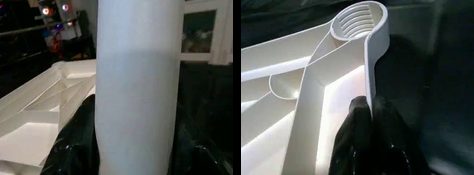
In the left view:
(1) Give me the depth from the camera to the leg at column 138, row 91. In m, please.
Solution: about 0.061 metres
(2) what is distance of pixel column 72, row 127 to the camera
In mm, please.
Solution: about 69 millimetres
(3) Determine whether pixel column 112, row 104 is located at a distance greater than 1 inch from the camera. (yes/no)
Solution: yes
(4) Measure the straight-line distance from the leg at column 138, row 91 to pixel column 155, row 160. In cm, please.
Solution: about 3.4 centimetres
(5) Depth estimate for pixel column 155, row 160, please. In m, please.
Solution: about 0.066 metres
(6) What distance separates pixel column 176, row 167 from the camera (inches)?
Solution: about 2.7 inches
